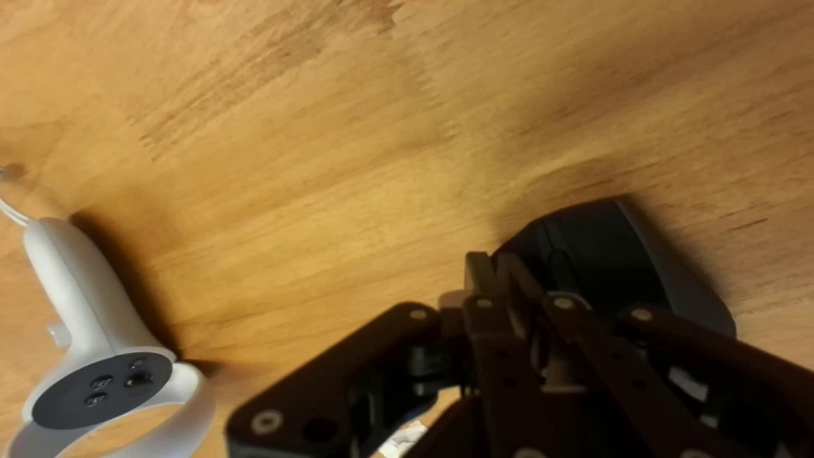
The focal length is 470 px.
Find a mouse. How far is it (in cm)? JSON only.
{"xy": [598, 255], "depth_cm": 15.9}
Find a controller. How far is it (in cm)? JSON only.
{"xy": [119, 376], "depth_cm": 25.3}
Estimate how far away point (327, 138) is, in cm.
18.9
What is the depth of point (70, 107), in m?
0.21
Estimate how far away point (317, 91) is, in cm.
18.1
